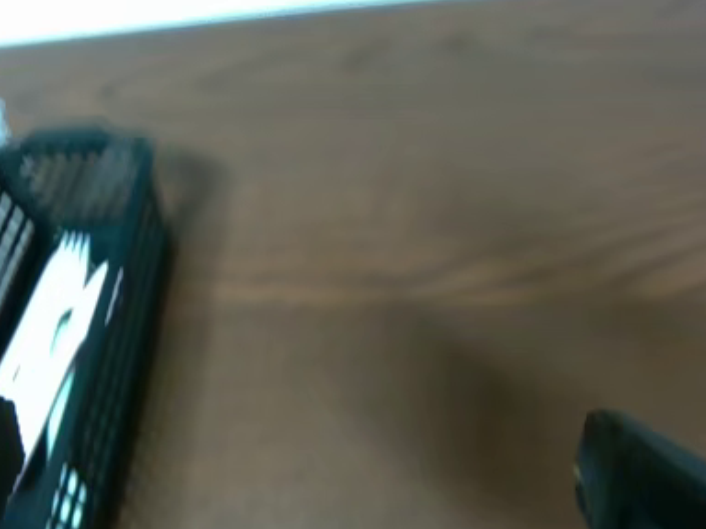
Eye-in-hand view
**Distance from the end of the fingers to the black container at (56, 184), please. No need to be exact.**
0.37 metres

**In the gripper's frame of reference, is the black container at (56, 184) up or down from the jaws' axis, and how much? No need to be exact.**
0.07 metres down

